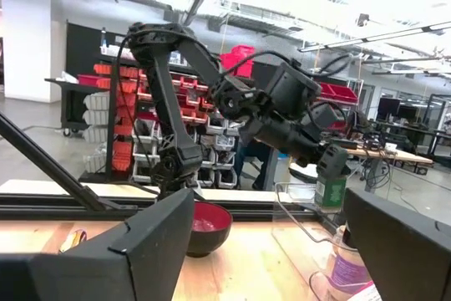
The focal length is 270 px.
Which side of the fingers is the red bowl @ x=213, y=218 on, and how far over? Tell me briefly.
About 6.5 cm to the left.
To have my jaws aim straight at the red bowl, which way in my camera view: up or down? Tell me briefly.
Move the hand down.
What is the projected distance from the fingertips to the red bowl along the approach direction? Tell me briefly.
34.0 cm in the pointing direction.
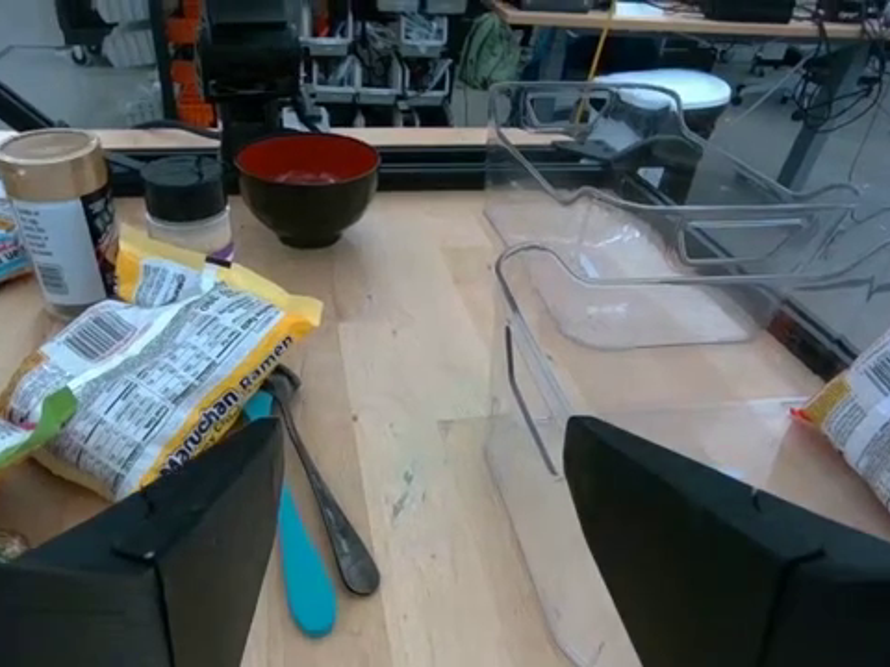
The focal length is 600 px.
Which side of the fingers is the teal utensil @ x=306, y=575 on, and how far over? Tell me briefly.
About 3.5 cm to the left.
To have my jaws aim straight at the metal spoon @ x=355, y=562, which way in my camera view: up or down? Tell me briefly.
Move the hand down.
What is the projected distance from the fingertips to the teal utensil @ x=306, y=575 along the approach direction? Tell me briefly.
10.5 cm in the pointing direction.
